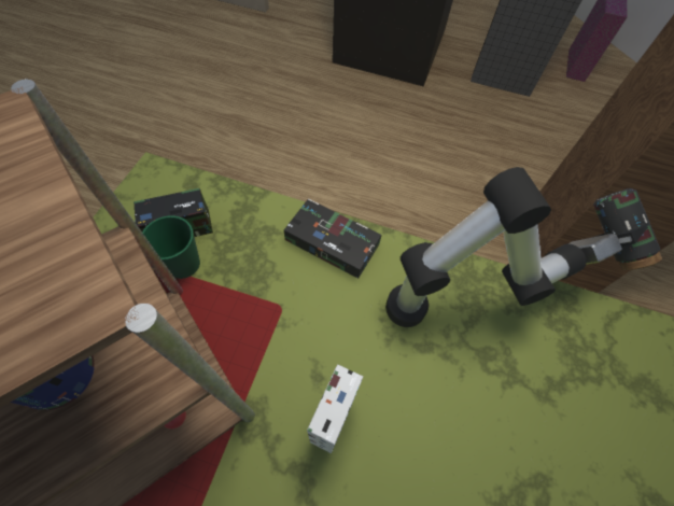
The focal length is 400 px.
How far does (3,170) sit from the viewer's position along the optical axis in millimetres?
319

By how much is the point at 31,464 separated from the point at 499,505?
61.5cm

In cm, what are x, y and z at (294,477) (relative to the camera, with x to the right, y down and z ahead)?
(-6.6, 34.5, 61.8)

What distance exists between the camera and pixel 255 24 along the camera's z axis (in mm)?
2279

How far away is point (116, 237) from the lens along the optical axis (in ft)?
1.795

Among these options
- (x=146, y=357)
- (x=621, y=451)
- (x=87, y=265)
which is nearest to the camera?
(x=87, y=265)

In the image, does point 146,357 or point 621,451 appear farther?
point 621,451

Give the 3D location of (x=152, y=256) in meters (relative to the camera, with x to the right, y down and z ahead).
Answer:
(-0.289, 0.006, 0.630)

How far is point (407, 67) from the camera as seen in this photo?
2002mm

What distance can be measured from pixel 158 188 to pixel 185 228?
20.3cm

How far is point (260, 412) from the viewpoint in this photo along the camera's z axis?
662 millimetres

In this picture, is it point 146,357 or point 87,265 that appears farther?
point 146,357

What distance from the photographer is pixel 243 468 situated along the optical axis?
62.1 centimetres

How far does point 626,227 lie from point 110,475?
37.20 inches

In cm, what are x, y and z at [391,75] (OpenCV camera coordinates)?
(28.0, -91.5, 207.2)

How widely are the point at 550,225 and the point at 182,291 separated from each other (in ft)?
4.043

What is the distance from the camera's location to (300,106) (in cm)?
196.2

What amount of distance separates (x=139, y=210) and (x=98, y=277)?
0.537 meters

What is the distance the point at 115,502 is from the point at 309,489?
28.0 centimetres

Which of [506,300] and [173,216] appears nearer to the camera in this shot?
[173,216]

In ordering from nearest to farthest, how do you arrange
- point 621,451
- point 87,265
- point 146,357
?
point 87,265, point 146,357, point 621,451

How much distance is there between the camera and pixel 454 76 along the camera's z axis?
2.114m

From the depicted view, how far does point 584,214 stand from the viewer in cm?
117.1
